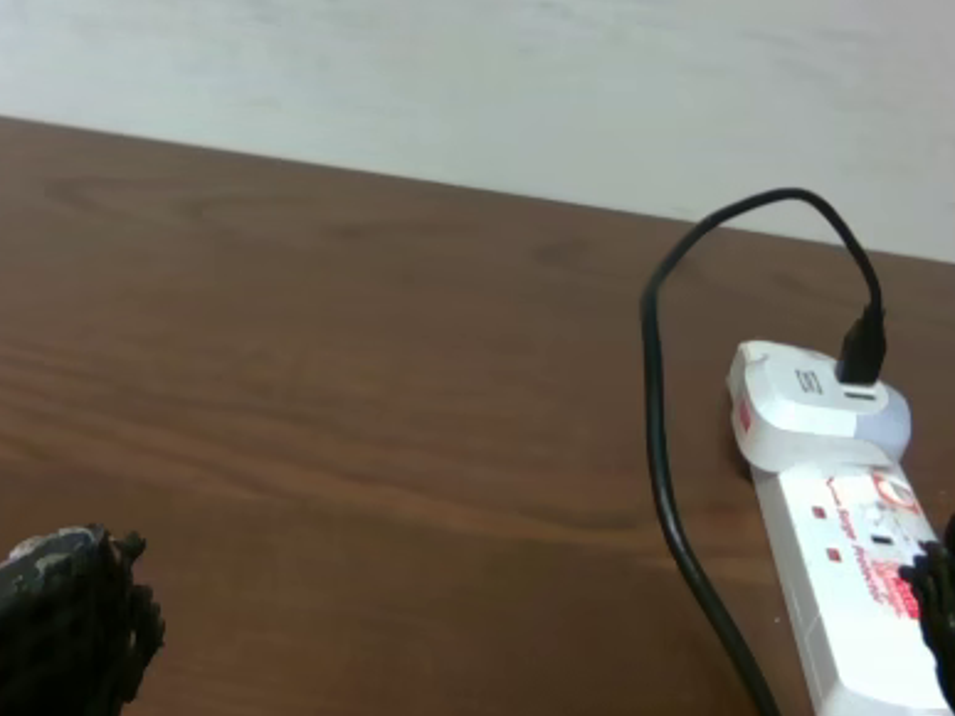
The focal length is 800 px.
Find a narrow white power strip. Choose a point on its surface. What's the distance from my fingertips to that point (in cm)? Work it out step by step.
Where the fingertips would meet: pixel (509, 602), depth ≈ 9.5 cm
Narrow white power strip: pixel (822, 430), depth ≈ 34.1 cm
Ahead = object depth - fingertip depth = 34.1 - 9.5 = 24.6 cm
Right of the fingertips ≈ 13.3 cm
Down from the fingertips ≈ 1.8 cm
Distance = √(ahead² + right² + down²) = √(24.6² + 13.3² + 1.8²) = 28.0 cm
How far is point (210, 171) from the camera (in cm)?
59.3
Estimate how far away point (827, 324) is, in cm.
51.8
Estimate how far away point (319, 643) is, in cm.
27.4
